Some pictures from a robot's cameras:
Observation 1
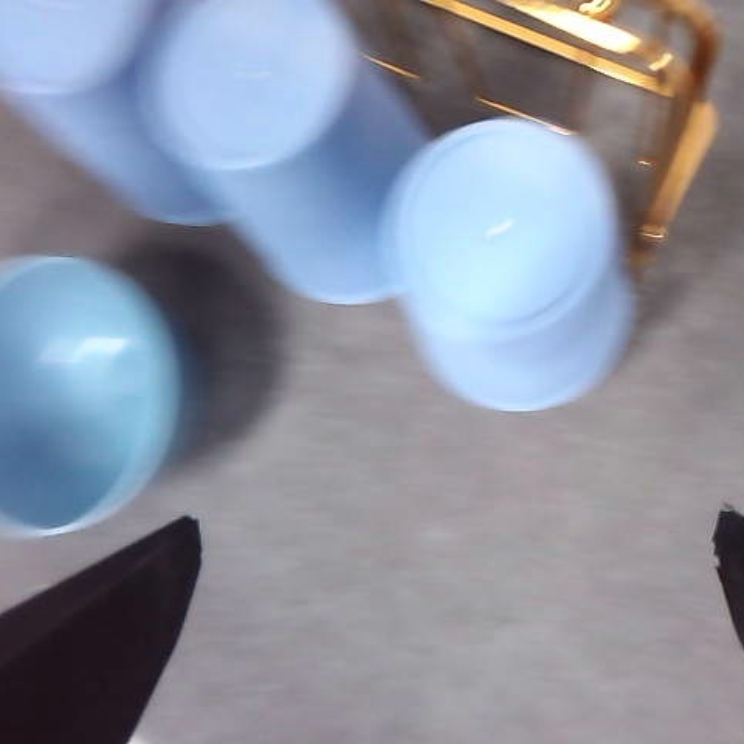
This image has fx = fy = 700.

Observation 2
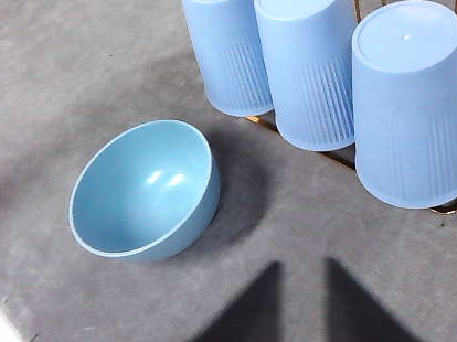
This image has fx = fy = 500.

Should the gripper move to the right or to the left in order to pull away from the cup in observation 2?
Left.
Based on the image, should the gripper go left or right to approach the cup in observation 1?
Right.
